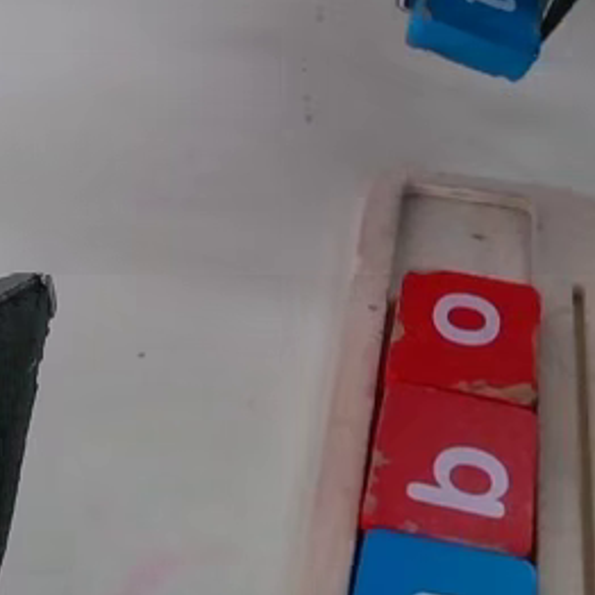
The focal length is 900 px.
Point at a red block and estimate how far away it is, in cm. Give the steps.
Position in the image: (455, 455)
Edges: (373, 453), (534, 482)
Span in pixels = √((534 - 373)² + (482 - 453)²) = 164 px
Physical span ≈ 3.1 cm
Distance = focal length · physical span / span in pixels = 900 · 3.1 / 164 = 17.0 cm
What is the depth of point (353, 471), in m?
0.174
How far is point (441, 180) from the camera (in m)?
0.227
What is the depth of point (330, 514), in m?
0.169
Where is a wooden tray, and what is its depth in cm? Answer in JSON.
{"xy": [541, 237], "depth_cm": 21.6}
